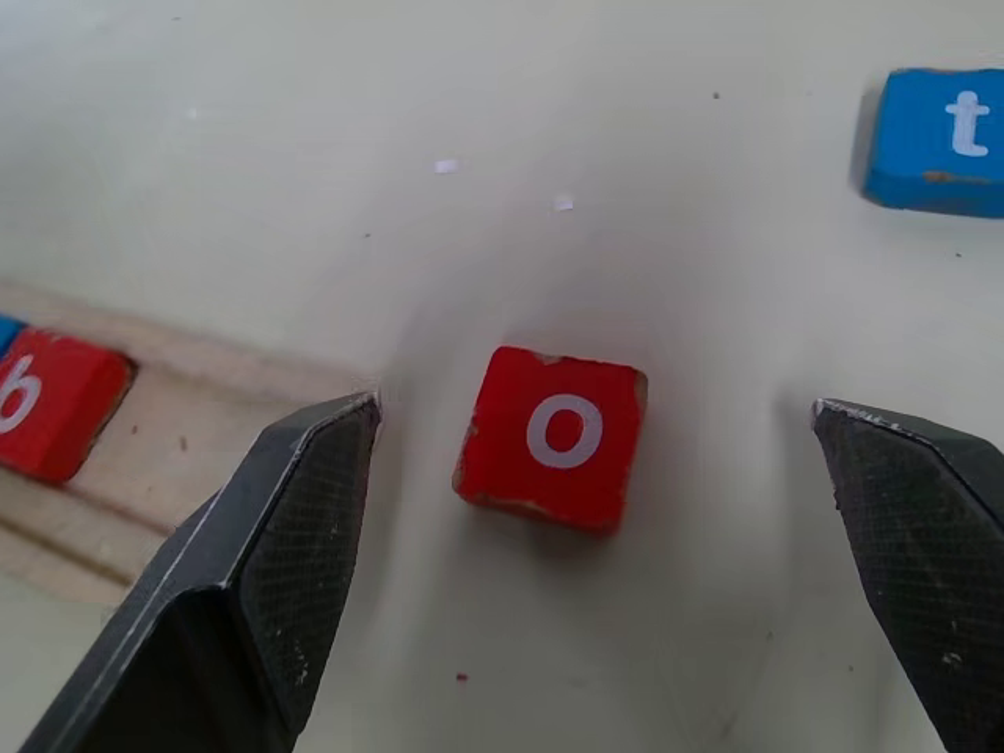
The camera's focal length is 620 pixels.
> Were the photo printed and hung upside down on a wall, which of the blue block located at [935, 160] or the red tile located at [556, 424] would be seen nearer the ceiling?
the red tile
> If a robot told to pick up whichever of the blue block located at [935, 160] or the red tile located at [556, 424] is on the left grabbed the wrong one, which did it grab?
the blue block
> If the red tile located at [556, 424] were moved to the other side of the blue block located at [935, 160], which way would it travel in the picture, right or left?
right
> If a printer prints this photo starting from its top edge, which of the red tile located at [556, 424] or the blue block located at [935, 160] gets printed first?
the blue block
